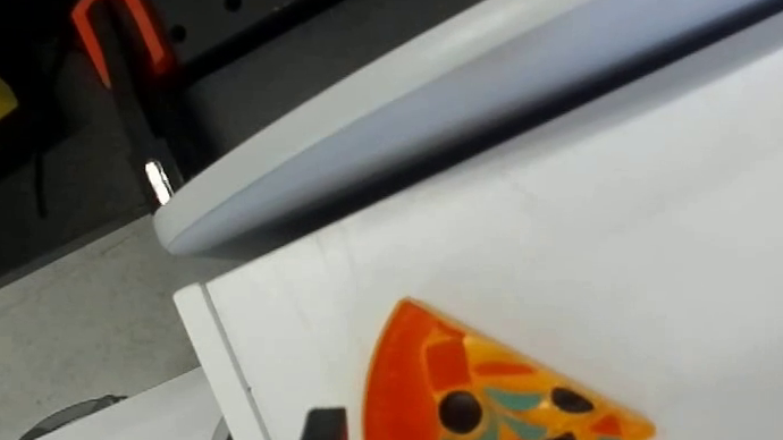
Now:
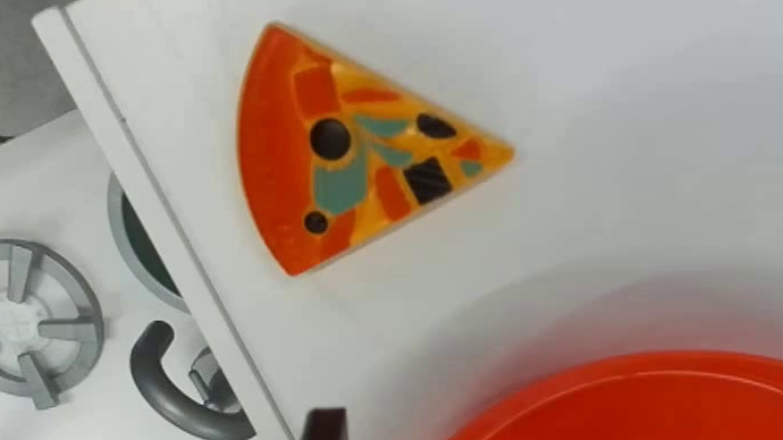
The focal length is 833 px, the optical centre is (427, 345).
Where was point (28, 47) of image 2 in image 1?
[149, 314]
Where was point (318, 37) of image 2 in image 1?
[450, 312]
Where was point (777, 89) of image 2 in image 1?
out of view
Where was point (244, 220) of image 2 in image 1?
out of view
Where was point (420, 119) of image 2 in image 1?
[555, 393]
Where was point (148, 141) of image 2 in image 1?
[271, 411]
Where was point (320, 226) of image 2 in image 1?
out of view
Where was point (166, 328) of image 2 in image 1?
out of view
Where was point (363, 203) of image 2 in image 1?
out of view
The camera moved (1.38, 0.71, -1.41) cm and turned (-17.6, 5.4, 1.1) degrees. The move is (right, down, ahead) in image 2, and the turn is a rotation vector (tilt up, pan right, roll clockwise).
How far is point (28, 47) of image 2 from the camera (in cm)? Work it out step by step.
In image 1: (149, 314)
Lens distortion: small
Corrected for the turn = (149, 314) rotated by (17.6, -5.4, -1.1) degrees = (34, 46)
Disparity in x = 34 − 28 = 6 px, too small to triangulate
Depth by eye ≈ 105.1 cm
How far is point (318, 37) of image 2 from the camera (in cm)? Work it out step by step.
In image 1: (450, 312)
Lens distortion: small
Corrected for the turn = (450, 312) rotated by (17.6, -5.4, -1.1) degrees = (366, 44)
Disparity in x = 366 − 318 = 48 px
Pixels from centre = 366 − 427 = -61 px
Depth = (focal length × move right − pixels from centre × move ahead) / disparity = (833 × 1.38 − (-61) × (-1.41)) / 48 = (1149.54 − 86.01) / 48 = 1063.53 / 48 = 22.2 cm
